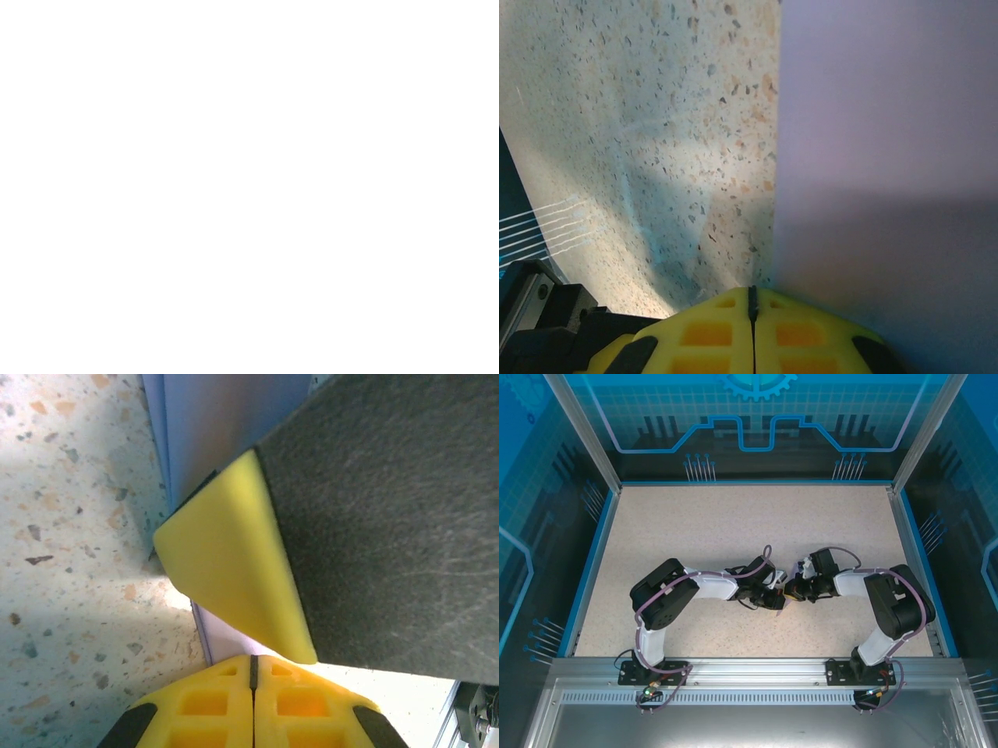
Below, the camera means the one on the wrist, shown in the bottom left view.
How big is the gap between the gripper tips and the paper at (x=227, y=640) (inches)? 0.5 in.
